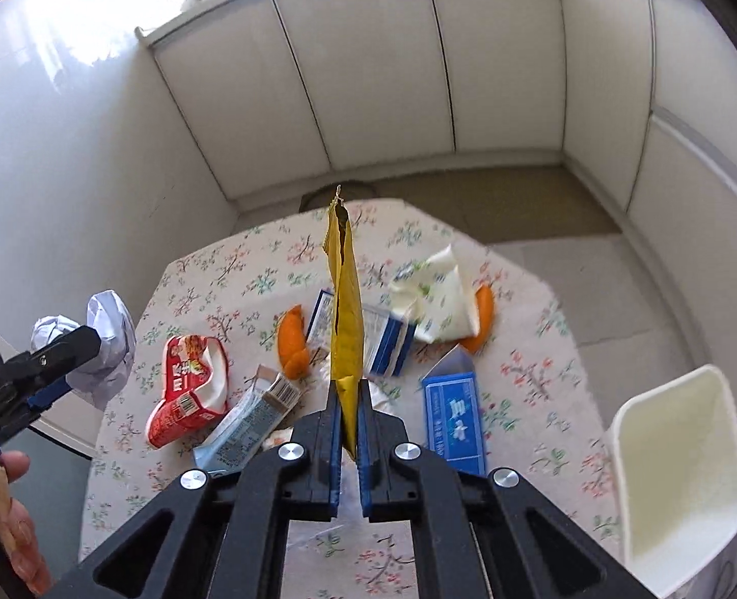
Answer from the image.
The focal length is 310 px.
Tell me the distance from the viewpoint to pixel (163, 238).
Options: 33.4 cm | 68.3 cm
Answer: 68.3 cm
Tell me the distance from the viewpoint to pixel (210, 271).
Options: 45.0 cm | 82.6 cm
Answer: 45.0 cm
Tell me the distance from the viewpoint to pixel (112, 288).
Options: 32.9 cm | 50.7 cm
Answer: 50.7 cm
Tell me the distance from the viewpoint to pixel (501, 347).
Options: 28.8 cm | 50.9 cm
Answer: 28.8 cm
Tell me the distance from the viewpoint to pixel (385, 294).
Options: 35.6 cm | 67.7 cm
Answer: 35.6 cm
